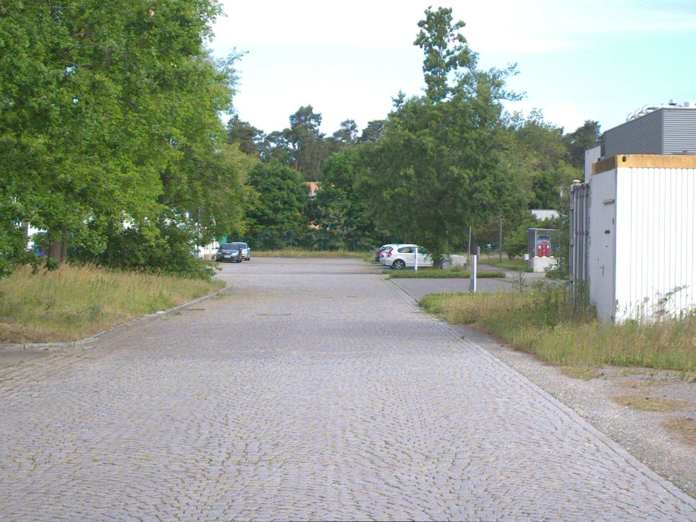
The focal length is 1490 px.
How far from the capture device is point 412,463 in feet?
34.5

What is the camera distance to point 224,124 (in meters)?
41.5

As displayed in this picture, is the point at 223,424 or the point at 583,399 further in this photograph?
the point at 583,399

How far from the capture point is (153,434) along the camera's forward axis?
1201cm

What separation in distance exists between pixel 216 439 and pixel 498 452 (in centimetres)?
222

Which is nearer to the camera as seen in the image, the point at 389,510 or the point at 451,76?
the point at 389,510

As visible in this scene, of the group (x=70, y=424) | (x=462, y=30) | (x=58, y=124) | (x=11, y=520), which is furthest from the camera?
(x=462, y=30)

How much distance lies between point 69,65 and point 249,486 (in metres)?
13.7

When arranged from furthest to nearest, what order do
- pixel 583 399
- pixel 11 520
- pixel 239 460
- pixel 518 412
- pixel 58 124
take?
1. pixel 58 124
2. pixel 583 399
3. pixel 518 412
4. pixel 239 460
5. pixel 11 520

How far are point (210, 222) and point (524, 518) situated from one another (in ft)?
136

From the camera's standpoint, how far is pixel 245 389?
16024 millimetres

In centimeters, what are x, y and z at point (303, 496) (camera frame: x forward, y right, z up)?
(904, -27, -142)

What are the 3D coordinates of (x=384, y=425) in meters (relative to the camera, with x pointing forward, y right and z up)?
(12.59, 0.31, -1.38)

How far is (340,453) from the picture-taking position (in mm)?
10957

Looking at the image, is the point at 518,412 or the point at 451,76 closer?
the point at 518,412

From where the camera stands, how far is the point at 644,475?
10011 mm

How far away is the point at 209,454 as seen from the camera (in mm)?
10888

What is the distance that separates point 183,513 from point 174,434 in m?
3.59

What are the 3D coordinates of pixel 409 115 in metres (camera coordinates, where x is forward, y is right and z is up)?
(77.47, 3.22, 7.52)

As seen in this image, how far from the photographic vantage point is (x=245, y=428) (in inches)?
487

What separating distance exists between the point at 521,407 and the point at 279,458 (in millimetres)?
4015

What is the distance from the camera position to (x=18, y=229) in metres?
23.8

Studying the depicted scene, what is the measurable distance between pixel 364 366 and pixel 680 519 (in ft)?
34.9
